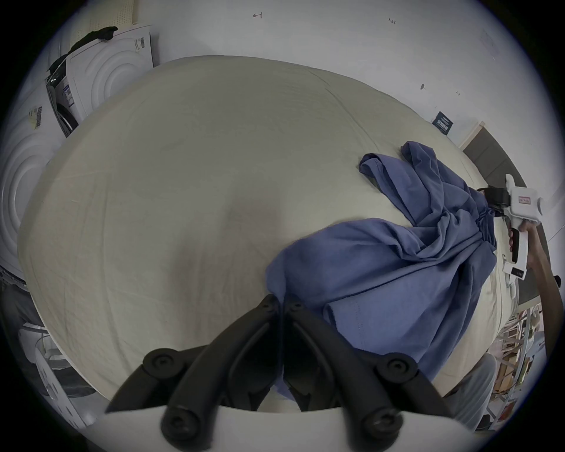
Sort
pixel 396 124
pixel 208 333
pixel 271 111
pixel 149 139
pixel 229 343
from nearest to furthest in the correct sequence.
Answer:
pixel 229 343
pixel 208 333
pixel 149 139
pixel 271 111
pixel 396 124

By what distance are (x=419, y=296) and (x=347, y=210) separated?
4.69 inches

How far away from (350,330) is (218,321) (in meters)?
0.096

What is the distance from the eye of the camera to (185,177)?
140 millimetres

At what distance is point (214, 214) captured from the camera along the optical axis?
0.129m

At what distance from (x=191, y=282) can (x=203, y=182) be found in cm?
9.0

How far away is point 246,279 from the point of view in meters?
0.112

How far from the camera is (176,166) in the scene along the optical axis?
0.145 metres

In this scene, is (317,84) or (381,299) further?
(317,84)

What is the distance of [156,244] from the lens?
110mm

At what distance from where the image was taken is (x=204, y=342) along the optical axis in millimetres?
88

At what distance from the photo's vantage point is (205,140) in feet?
0.547

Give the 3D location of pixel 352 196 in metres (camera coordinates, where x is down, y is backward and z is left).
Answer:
(-0.032, -0.162, -0.072)

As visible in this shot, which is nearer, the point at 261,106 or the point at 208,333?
the point at 208,333

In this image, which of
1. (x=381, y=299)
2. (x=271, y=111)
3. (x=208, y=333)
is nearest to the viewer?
(x=208, y=333)

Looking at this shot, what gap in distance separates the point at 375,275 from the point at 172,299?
16.3 centimetres

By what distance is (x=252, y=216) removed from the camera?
0.440ft

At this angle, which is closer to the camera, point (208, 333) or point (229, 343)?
point (229, 343)

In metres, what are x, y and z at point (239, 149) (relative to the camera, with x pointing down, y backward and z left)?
(-0.085, -0.166, 0.047)

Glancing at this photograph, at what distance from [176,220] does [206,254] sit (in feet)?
0.137

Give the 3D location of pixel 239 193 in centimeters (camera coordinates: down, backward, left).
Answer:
(-2.9, -14.2, 3.8)

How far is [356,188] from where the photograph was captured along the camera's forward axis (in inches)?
6.64

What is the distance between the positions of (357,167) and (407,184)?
78 mm
